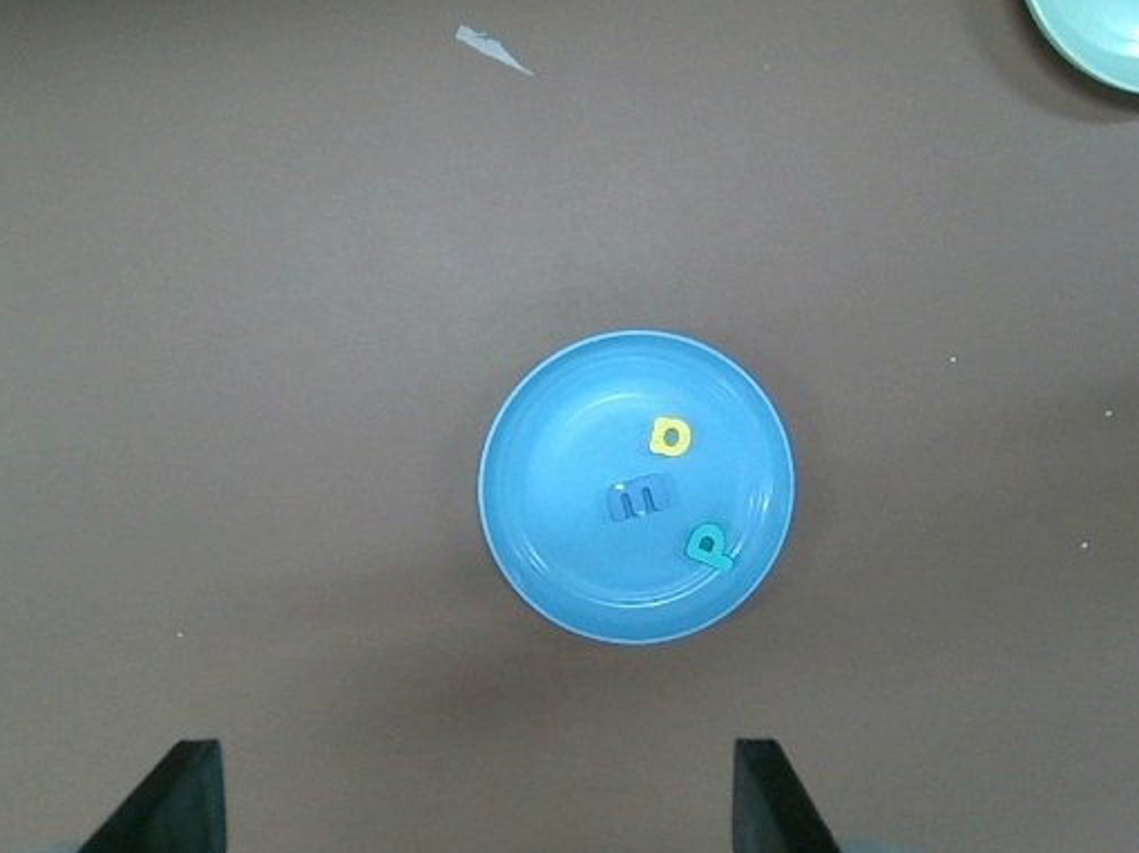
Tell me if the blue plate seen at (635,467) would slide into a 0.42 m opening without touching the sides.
yes

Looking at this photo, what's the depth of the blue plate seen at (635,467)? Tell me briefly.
About 0.555 m from the camera.

